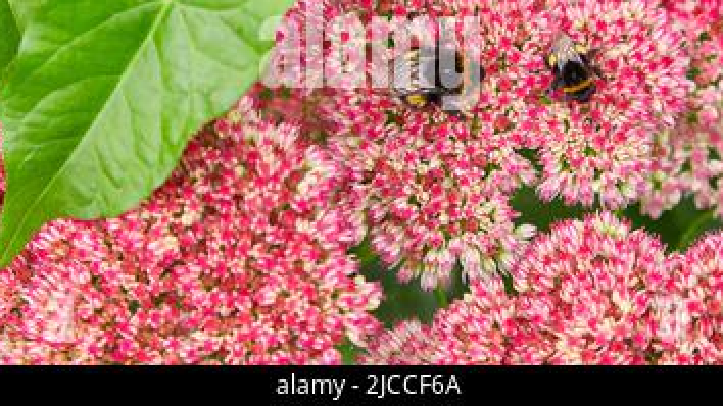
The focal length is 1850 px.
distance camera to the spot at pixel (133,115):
350 millimeters.
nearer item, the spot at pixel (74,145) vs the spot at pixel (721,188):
The spot at pixel (74,145).
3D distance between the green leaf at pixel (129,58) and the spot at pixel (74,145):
20 millimeters.
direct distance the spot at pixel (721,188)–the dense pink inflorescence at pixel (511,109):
54 millimeters.
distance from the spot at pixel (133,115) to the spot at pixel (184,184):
24 millimeters.
